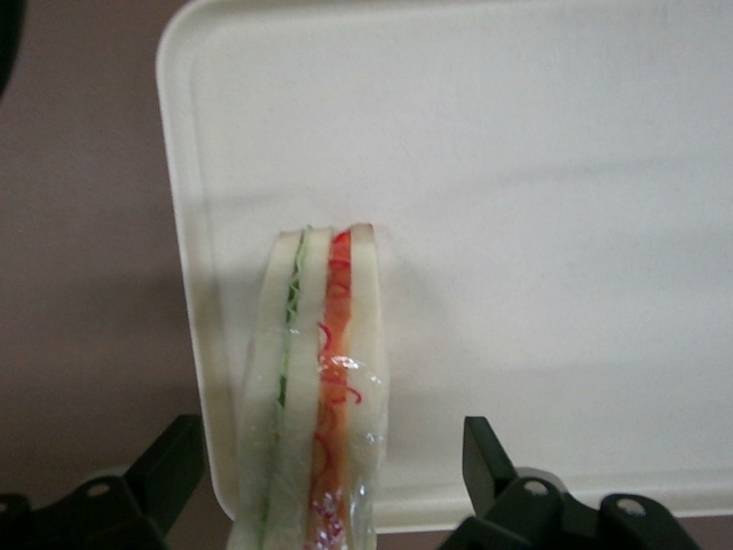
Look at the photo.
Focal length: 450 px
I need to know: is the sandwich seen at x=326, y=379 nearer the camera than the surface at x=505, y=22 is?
Yes.
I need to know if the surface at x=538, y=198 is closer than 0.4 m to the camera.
Yes.
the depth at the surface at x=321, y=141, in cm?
Roughly 21.1 cm.
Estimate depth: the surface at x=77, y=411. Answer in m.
It's 0.240 m away.
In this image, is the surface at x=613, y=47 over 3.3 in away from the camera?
Yes.
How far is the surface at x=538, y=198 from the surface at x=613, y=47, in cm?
~7.4 cm
